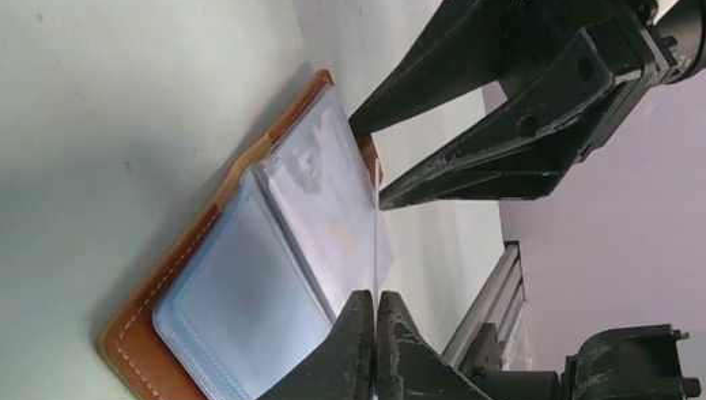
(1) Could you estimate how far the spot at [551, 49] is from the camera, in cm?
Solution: Somewhere near 23.6 cm.
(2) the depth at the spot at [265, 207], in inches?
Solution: Depth: 8.0 in.
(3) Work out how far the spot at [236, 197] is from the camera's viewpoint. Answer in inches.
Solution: Depth: 7.6 in.
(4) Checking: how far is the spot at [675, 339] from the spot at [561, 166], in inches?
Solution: I'd say 7.7 in.
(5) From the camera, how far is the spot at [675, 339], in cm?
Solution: 36.2 cm, roughly.
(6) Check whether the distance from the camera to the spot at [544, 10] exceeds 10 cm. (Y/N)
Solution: Y
